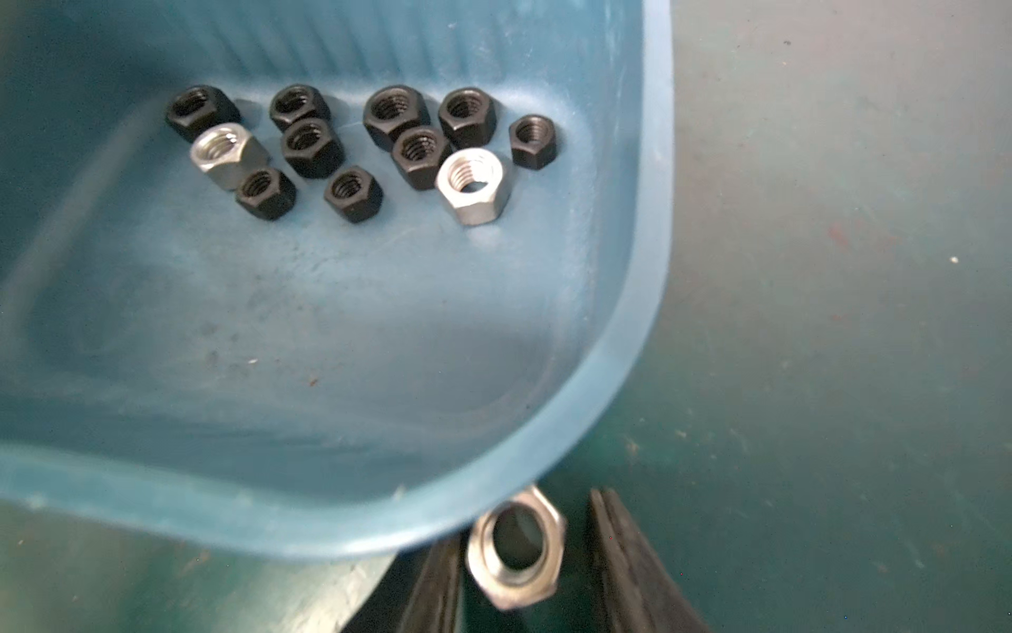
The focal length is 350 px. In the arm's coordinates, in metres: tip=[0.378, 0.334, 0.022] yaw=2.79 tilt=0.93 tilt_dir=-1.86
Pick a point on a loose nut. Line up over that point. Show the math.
Loose nut: at (515, 589)
Where the gripper would land: (516, 512)
Gap right in the image ≈ 0.000 m
Gap up in the image ≈ -0.015 m
Image right, in the arm's axes = (cos(yaw), sin(yaw)) = (cos(2.79), sin(2.79)) = (-0.939, 0.344)
Image up, in the arm's axes = (-sin(yaw), cos(yaw)) = (-0.344, -0.939)
Move = gap right * image right + gap up * image up = 0.000 * (-0.939, 0.344) + (-0.015) * (-0.344, -0.939) = (0.005, 0.014) m
Goal = tip + move = (0.378, 0.334) + (0.005, 0.014) = (0.383, 0.348) m
Distance to move = sqrt(0.005^2 + 0.014^2) = 0.015 m
Lined up to begin with (within 0.02 m)? 0.015 < 0.02, so yes
